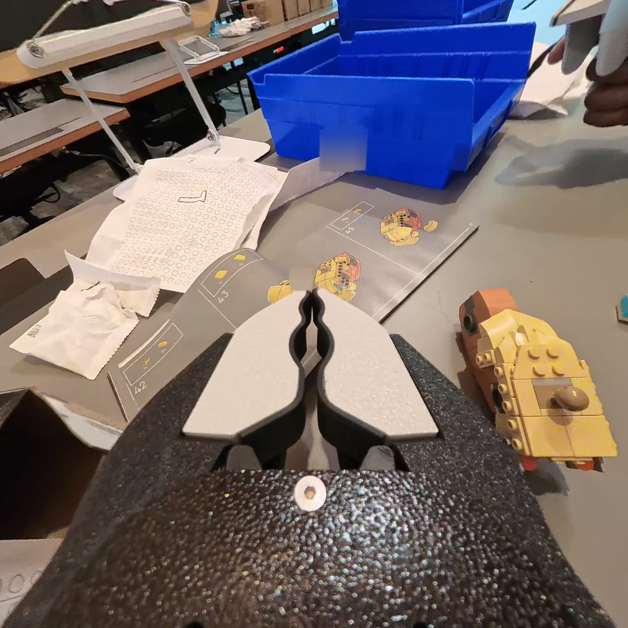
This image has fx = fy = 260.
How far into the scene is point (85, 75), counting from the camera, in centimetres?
Maybe 166 cm.
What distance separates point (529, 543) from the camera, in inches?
About 2 in from the camera.
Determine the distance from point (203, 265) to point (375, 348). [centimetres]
roughly 22 cm
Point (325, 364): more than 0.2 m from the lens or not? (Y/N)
N
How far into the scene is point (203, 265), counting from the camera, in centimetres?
The depth is 26 cm.
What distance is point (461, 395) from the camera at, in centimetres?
Approximately 7 cm.
